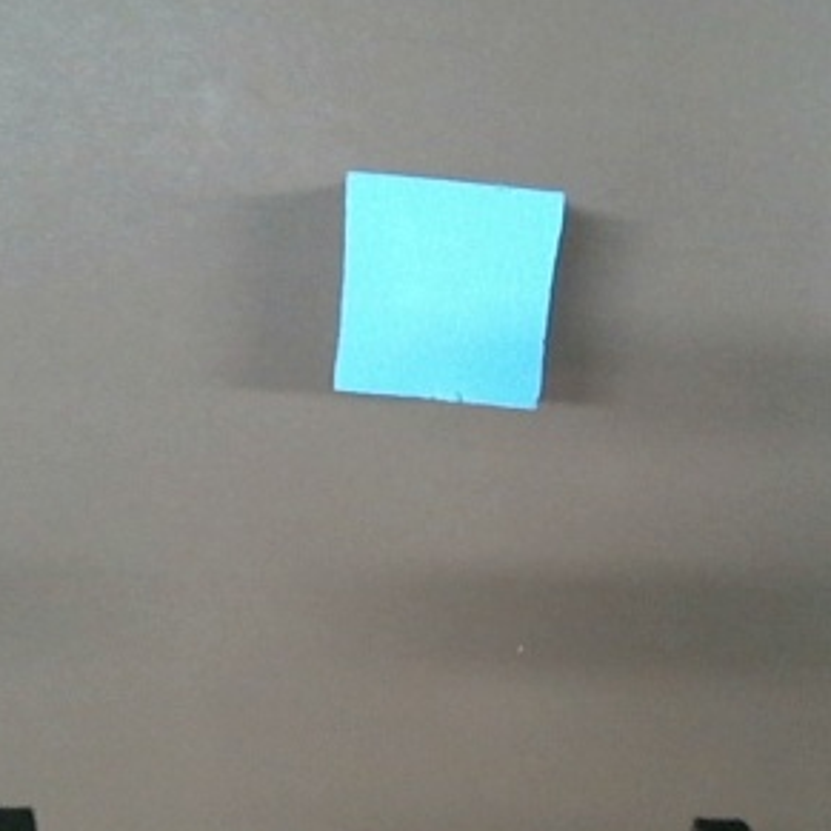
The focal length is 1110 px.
Input: Give your best guess for how wide the blue block is. Answer in centimeters.
Output: 5.7 centimetres
Input: Can you tell how far the blue block is from the camera, in centimeters?
Output: 30.2 centimetres
